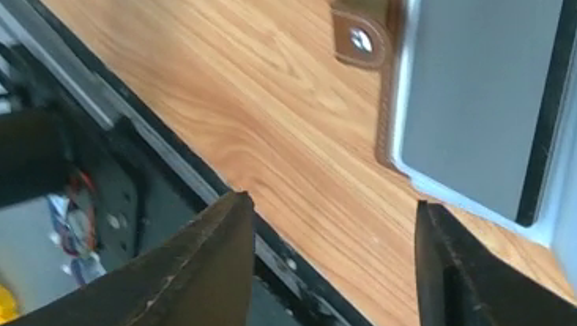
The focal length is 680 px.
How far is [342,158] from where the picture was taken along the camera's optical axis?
0.895ft

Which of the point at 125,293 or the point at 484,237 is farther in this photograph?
the point at 484,237

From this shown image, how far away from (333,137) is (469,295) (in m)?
0.190

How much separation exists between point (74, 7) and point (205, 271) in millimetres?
378

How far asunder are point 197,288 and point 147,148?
32.7 centimetres

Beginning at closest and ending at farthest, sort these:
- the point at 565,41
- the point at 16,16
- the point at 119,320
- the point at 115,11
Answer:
the point at 119,320
the point at 565,41
the point at 115,11
the point at 16,16

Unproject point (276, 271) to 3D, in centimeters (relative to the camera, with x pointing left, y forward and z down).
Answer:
(0.5, 34.4, 5.4)

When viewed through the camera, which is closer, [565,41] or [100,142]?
[565,41]

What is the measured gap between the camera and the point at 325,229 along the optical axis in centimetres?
29.3

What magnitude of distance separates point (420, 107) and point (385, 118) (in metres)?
0.026

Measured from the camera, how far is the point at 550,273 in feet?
0.676

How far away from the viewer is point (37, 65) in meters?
0.506

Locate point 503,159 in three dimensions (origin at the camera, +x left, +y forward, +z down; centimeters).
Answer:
(-6.5, 19.7, -0.1)

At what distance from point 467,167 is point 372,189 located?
60 mm

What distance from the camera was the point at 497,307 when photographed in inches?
3.23

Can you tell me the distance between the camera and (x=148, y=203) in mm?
421

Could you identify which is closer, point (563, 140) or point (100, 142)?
point (563, 140)

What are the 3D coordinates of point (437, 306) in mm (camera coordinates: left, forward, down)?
(-20, 91, 19)

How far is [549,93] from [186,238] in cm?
11.3

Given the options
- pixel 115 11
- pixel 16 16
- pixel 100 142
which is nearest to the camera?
pixel 115 11

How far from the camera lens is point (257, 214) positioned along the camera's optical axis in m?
0.334

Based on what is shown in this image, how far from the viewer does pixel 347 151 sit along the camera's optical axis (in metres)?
0.269

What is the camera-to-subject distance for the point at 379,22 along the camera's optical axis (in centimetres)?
21.0
